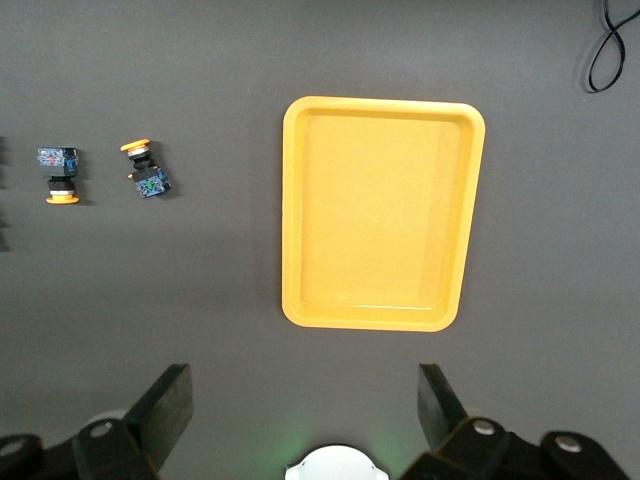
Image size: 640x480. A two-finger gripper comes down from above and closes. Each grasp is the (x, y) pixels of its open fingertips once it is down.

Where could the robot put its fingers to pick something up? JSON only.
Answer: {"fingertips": [[63, 143], [72, 205]]}

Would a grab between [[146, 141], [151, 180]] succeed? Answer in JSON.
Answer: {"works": false, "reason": "finger_hits_object"}

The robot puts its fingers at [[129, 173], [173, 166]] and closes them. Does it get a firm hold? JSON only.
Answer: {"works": true}

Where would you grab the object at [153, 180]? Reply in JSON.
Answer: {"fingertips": [[131, 139], [169, 194]]}

